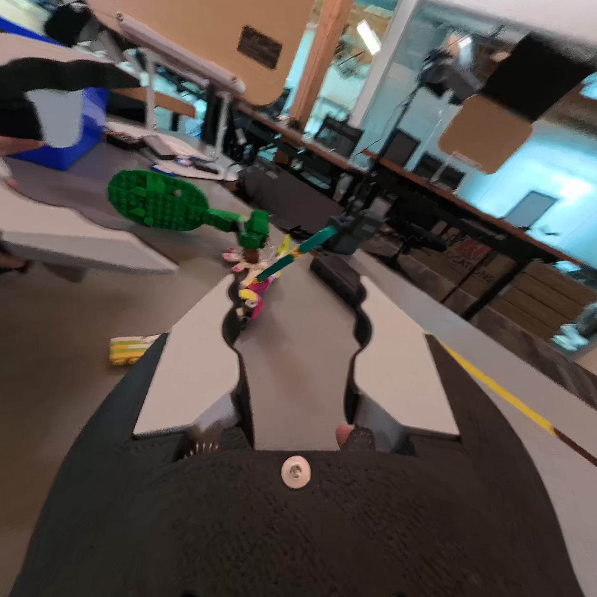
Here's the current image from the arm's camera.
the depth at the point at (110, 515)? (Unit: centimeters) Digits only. 4.7
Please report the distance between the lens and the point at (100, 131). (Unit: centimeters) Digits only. 40.4
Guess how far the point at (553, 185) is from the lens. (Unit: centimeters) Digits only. 266.4
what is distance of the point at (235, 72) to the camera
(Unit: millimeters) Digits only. 436
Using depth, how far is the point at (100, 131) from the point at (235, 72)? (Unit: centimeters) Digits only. 24.6
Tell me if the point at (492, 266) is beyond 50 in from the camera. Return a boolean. True
